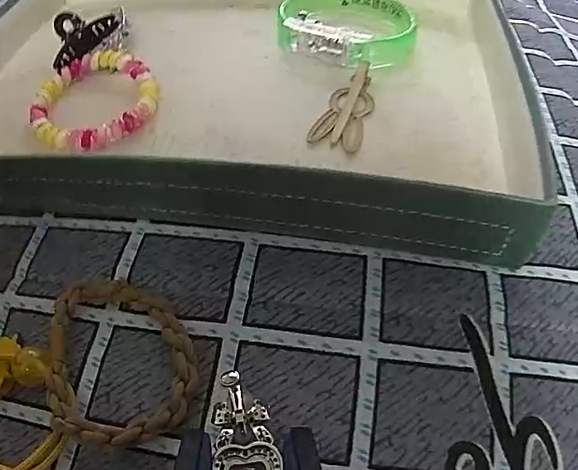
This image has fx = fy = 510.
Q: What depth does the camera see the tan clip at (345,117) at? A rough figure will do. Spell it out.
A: eight inches
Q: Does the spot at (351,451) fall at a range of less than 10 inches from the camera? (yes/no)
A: yes
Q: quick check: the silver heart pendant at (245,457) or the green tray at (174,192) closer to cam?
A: the silver heart pendant
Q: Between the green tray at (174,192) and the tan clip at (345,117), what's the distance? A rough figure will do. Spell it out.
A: three inches
